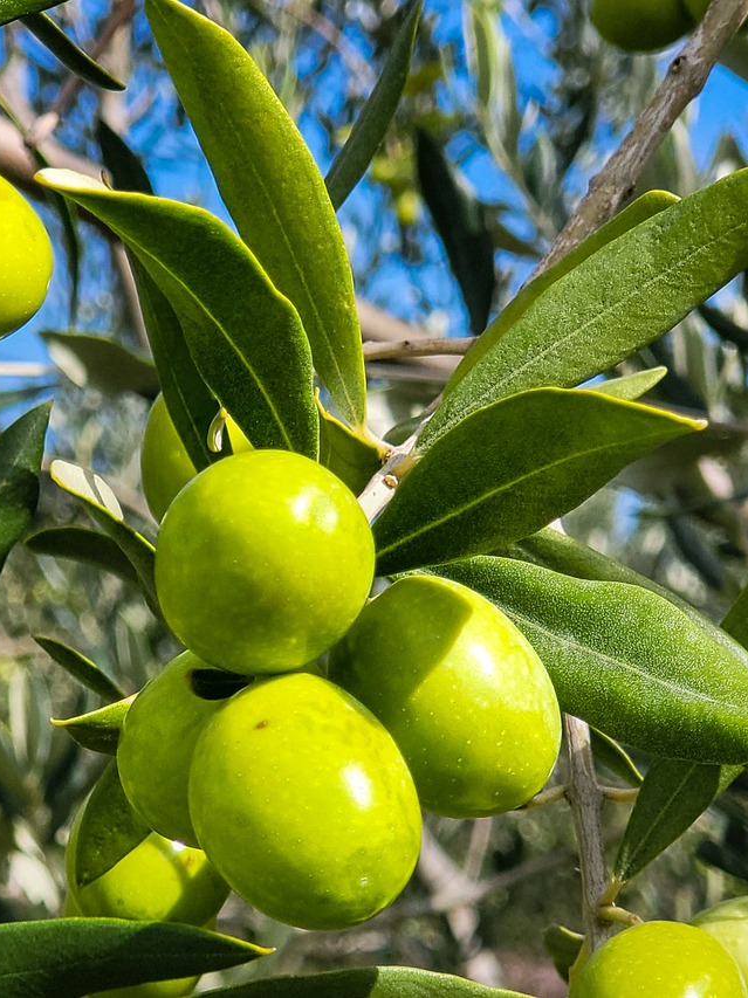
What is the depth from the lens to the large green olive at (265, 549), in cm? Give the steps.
Edge pixels: (262, 449), (262, 676)
Actual size parallel to the image plane ≈ 2.1 cm
Apparent size = 676 − 449 = 227 px
Focal length ≈ 2250 px
Distance from the camera = focal length × actual size ÷ apparent size = 2250 × 2.1 ÷ 227 = 20.8 cm
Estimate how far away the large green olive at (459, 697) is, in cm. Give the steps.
Edge pixels: (381, 592), (532, 799)
Actual size parallel to the image plane ≈ 2.4 cm
Apparent size = √((532 − 381)² + (799 − 592)²) = 256 px
Distance from the camera = focal length × actual size ÷ apparent size = 2250 × 2.4 ÷ 256 = 21.1 cm
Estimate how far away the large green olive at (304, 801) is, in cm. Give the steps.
Edge pixels: (304, 672), (304, 928)
Actual size parallel to the image plane ≈ 2.3 cm
Apparent size = 928 − 672 = 256 px
Distance from the camera = focal length × actual size ÷ apparent size = 2250 × 2.3 ÷ 256 = 20.2 cm
